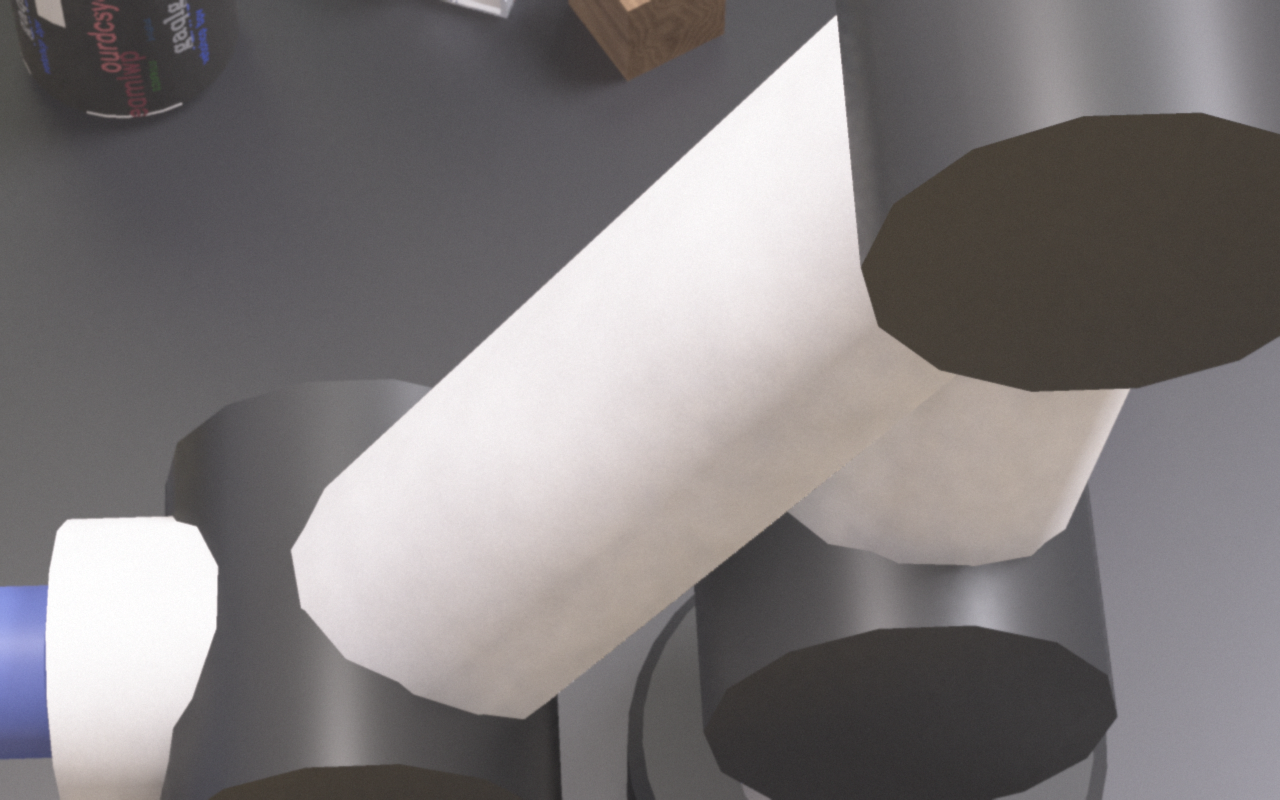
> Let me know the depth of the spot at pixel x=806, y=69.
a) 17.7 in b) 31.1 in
b) 31.1 in
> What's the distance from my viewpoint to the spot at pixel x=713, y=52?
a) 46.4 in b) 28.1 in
a) 46.4 in
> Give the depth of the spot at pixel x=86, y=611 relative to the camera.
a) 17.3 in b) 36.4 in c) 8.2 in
b) 36.4 in
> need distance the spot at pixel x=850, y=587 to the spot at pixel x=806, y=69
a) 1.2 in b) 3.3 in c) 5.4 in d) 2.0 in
c) 5.4 in
